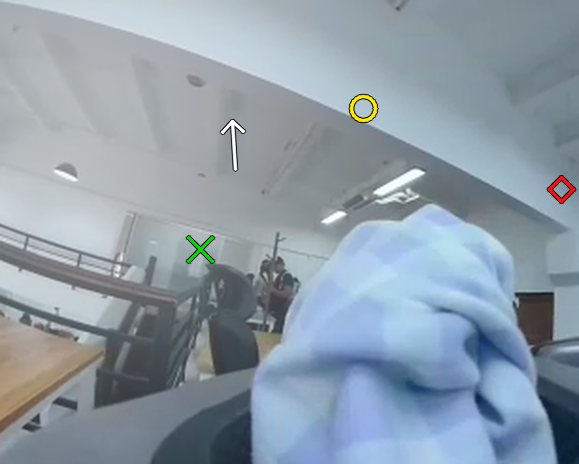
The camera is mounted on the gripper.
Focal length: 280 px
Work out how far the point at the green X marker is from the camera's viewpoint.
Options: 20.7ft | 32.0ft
20.7ft

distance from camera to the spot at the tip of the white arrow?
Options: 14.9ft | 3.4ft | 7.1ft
14.9ft

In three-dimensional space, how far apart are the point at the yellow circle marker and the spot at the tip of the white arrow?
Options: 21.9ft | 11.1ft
11.1ft

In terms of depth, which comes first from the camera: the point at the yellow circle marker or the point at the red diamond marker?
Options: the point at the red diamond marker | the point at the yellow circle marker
the point at the yellow circle marker

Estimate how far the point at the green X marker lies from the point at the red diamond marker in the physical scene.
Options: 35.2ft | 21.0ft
21.0ft

